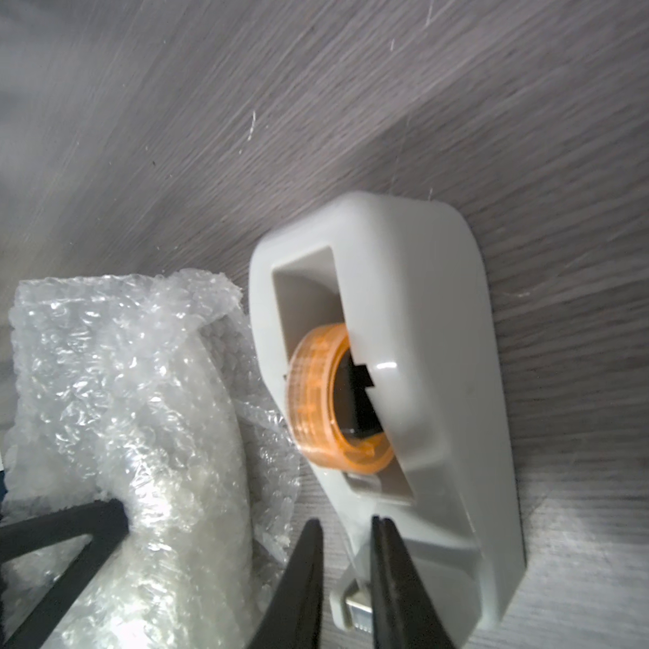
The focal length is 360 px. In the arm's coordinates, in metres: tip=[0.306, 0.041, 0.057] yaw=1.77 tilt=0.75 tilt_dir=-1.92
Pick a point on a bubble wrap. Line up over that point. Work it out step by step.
Bubble wrap: at (148, 415)
Going straight down, the gripper lands at: (384, 513)
Offset right in the picture ≈ -0.106 m
Offset up in the picture ≈ 0.008 m
Picture right, in the arm's axes = (cos(yaw), sin(yaw)) = (cos(1.77), sin(1.77)) = (-0.198, 0.980)
Picture up, in the arm's axes = (-sin(yaw), cos(yaw)) = (-0.980, -0.198)
Move = offset right × picture right + offset up × picture up = -0.106 × (-0.198, 0.980) + 0.008 × (-0.980, -0.198) = (0.013, -0.105) m
Target = tip + move = (0.306, 0.041) + (0.013, -0.105) = (0.319, -0.064) m
Length of the move = √(0.013² + (-0.105)²) = 0.106 m
Already lined up (within 0.02 m)? 0.106 ≥ 0.02, so no
